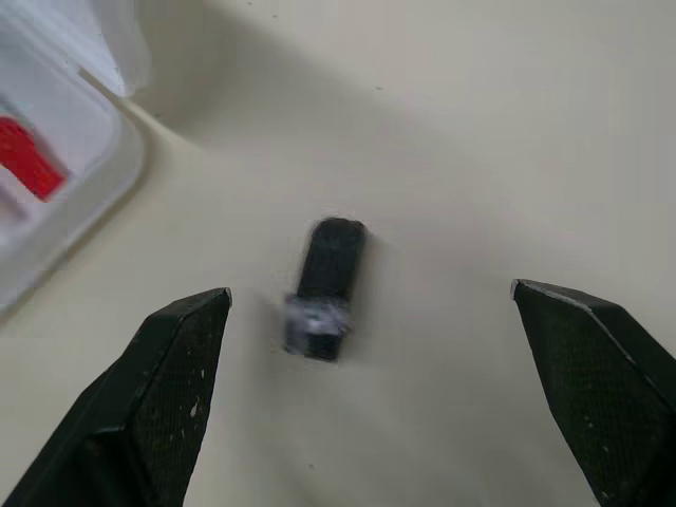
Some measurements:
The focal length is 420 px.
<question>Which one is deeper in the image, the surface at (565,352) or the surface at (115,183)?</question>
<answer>surface at (115,183)</answer>
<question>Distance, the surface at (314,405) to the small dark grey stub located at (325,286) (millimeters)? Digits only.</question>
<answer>33</answer>
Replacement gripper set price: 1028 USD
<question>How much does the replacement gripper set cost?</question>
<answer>1028 USD</answer>
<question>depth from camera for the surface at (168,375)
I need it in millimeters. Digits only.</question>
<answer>65</answer>
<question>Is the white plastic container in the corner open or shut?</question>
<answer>It's open.</answer>
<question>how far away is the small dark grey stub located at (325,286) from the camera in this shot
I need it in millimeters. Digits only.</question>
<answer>111</answer>
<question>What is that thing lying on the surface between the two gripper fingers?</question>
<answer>It's a small, dark, oblong piece with a greyish, shiny band near one end.</answer>
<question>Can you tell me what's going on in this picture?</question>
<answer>Two black gripper fingers are poised over a pale surface on either side of a small dark oblong object, with a white plastic container holding something red at the upper left.</answer>
